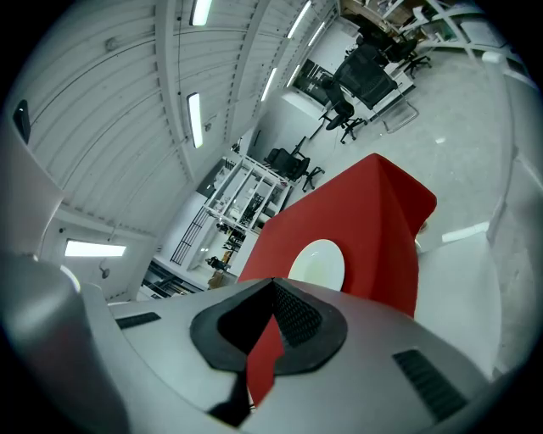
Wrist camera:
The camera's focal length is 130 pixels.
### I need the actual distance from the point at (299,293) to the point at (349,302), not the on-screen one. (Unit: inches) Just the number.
1.4

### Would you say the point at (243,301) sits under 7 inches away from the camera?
yes

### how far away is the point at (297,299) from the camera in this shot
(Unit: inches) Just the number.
2.9

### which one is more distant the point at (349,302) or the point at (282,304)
point at (282,304)

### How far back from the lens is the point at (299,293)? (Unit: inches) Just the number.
3.1

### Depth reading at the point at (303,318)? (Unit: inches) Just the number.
2.7

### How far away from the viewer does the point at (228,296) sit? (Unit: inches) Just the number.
2.9

